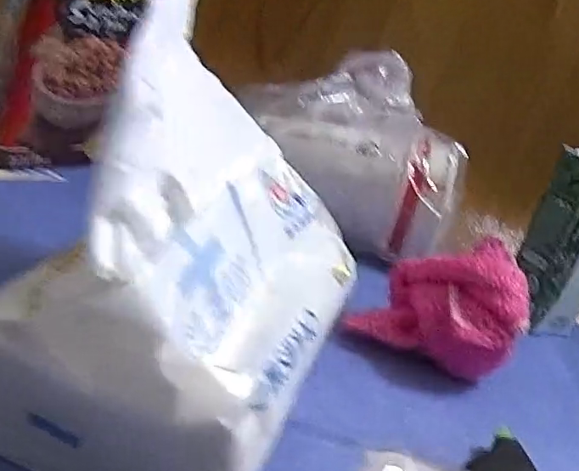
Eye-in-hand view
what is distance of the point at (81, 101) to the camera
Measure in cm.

34.7 cm

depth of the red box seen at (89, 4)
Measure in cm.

31.8 cm

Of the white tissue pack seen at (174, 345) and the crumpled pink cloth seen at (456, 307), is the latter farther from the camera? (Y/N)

Y

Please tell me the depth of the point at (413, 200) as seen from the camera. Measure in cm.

36.4 cm

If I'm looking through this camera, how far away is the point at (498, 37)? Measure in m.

0.432 m

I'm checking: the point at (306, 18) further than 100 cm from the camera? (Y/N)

N

